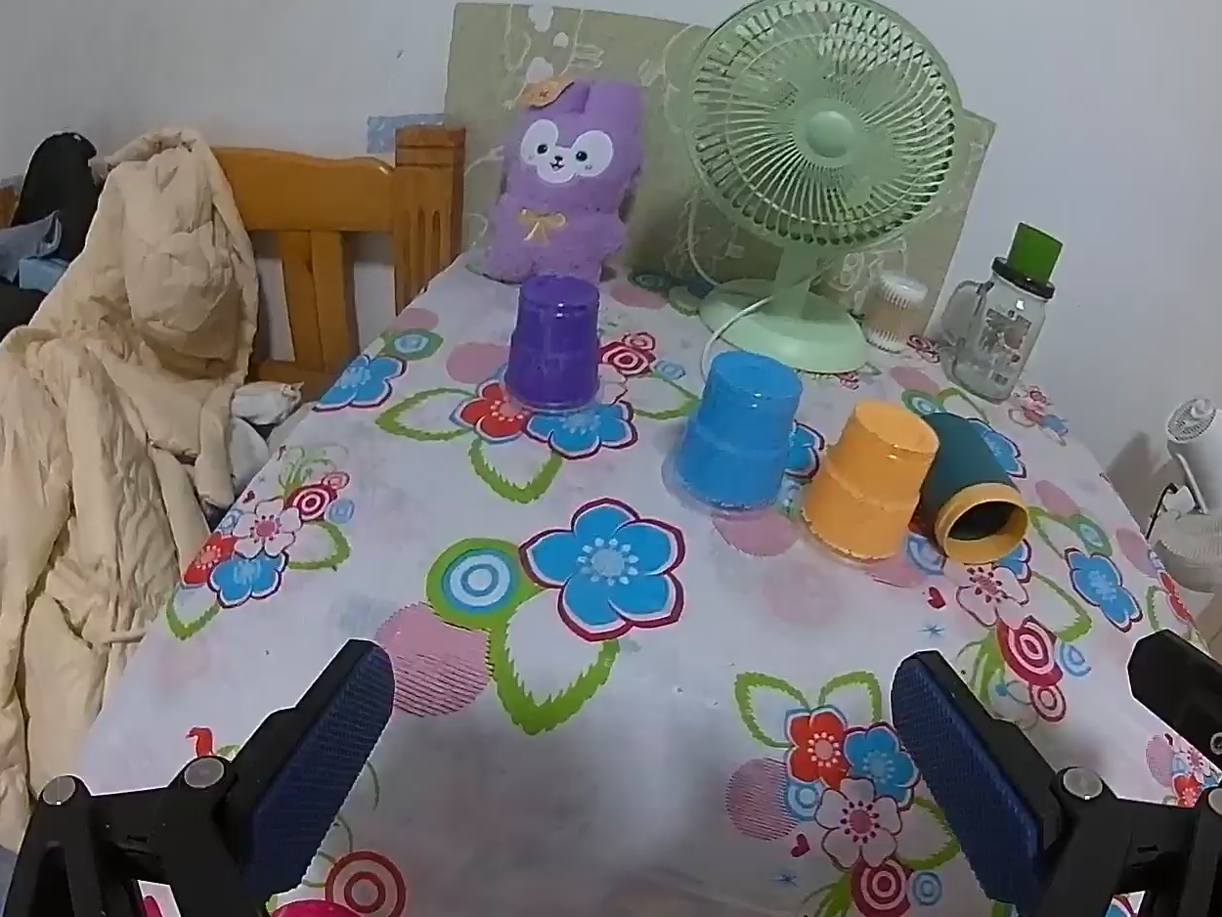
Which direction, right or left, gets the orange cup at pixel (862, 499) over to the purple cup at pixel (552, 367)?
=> left
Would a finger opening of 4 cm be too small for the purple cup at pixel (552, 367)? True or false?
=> true
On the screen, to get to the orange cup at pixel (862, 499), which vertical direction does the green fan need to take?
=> down
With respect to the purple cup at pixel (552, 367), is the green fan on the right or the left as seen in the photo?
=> right
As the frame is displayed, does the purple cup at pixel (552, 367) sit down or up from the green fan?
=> down
